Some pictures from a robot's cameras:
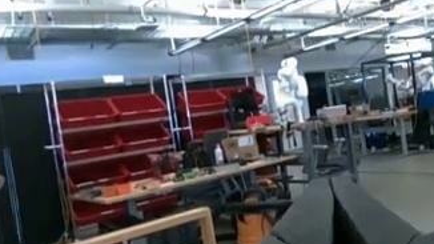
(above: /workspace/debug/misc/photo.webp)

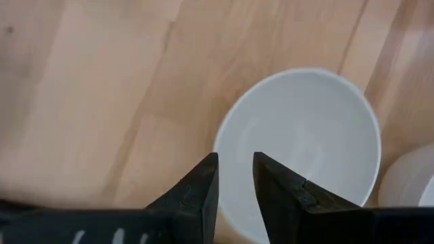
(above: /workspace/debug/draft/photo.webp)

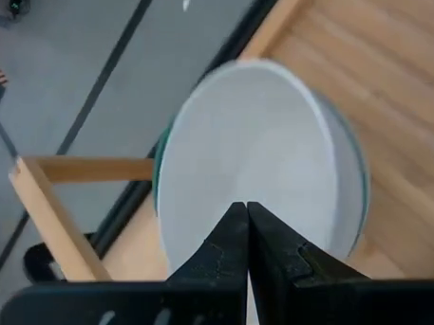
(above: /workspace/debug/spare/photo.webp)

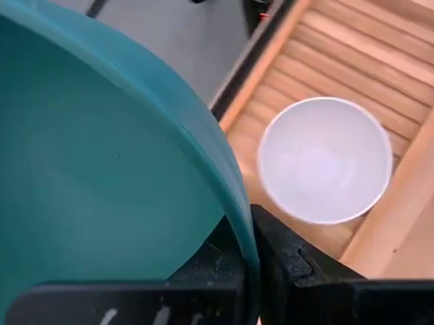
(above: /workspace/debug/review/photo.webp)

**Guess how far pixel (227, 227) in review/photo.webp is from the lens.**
I'd estimate 0.08 metres.

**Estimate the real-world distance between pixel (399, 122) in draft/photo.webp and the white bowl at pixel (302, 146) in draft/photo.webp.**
Approximately 0.14 metres.

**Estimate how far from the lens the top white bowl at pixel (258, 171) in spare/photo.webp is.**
Its depth is about 0.22 metres.

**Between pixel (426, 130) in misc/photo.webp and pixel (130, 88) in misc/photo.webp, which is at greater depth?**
Pixel (426, 130) in misc/photo.webp lies farther out.

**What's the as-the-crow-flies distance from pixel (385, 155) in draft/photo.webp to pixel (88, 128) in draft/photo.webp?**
My estimate is 0.35 metres.

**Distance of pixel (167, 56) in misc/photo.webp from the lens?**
Maybe 5.16 metres.

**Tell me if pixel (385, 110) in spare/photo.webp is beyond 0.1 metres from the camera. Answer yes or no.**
Yes.

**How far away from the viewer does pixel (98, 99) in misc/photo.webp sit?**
About 4.15 metres.

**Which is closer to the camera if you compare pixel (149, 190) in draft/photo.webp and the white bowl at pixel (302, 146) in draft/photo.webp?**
The closer one is pixel (149, 190) in draft/photo.webp.

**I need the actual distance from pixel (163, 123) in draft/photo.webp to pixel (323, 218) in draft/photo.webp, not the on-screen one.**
Somewhere around 0.19 metres.

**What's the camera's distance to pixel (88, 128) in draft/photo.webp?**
The depth is 0.20 metres.

